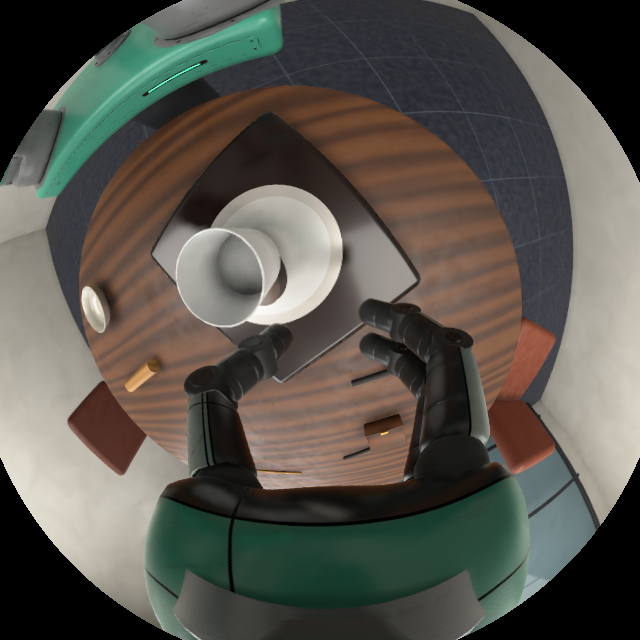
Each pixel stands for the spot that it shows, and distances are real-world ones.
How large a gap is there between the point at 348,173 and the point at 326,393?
1.263ft

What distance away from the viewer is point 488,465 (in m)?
0.02

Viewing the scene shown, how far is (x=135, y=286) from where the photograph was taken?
0.31 m

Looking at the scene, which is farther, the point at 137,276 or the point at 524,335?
the point at 524,335

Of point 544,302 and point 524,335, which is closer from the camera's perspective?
point 524,335

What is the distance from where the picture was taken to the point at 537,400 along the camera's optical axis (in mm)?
1600

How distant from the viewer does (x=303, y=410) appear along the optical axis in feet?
1.40

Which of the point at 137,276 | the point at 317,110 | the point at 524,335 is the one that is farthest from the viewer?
the point at 524,335

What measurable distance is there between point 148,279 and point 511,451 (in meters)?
1.33

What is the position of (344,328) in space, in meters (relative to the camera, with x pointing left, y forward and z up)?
(-0.036, 0.307, -0.012)

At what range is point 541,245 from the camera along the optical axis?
0.84 m

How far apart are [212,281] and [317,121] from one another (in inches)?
10.64

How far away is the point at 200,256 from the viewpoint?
0.691 ft

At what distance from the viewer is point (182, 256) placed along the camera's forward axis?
174 mm

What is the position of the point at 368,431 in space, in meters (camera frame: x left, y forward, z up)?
(-0.110, 0.420, -0.252)

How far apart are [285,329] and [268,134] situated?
258 mm

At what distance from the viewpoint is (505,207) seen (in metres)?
0.79

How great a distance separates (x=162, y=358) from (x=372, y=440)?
0.52 metres

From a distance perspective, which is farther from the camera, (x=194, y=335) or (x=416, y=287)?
(x=194, y=335)

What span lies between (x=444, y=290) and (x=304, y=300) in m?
0.23

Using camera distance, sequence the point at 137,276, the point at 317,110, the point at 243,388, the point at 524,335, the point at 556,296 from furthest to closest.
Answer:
the point at 556,296, the point at 524,335, the point at 137,276, the point at 317,110, the point at 243,388

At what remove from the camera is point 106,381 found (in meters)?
0.45

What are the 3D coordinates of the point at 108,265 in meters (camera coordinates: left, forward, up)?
(0.468, 0.283, 0.121)
